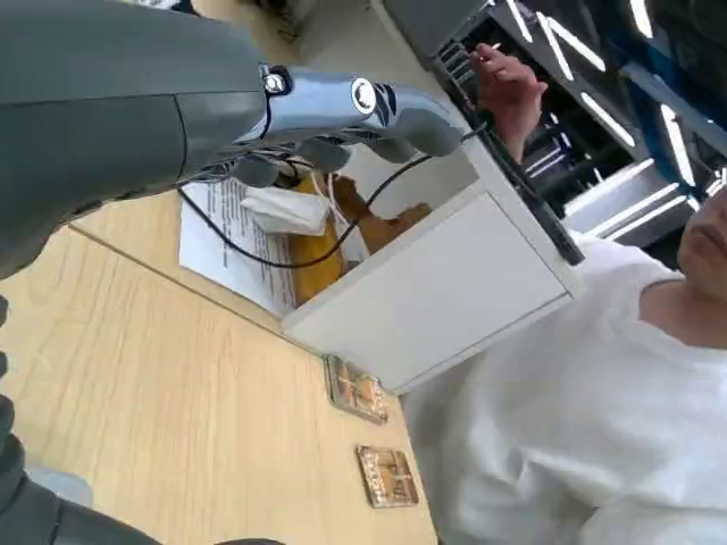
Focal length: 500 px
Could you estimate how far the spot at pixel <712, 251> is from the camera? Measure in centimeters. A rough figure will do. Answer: 59 cm
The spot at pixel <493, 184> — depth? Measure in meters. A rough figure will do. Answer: 0.40 m
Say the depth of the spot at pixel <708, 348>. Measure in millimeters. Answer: 625 mm
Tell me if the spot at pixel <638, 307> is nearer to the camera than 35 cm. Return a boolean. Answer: False
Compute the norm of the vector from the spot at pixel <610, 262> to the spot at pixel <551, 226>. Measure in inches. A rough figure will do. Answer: 15 in
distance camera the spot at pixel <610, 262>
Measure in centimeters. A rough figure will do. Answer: 78 cm
